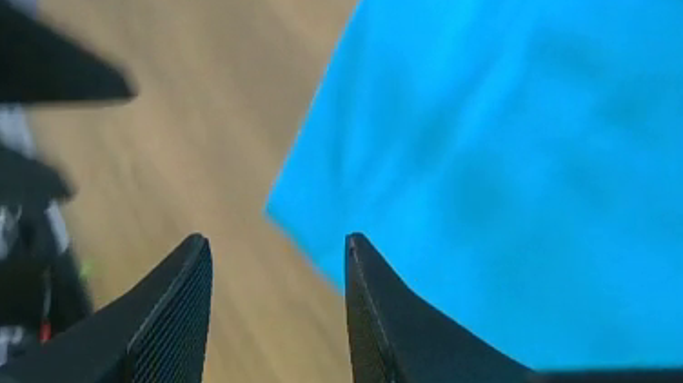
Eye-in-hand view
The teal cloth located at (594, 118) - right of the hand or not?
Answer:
yes
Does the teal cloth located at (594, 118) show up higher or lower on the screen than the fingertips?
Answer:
higher
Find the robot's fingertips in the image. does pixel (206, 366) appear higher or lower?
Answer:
lower
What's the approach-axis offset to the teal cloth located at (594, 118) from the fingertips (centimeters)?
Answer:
9.6
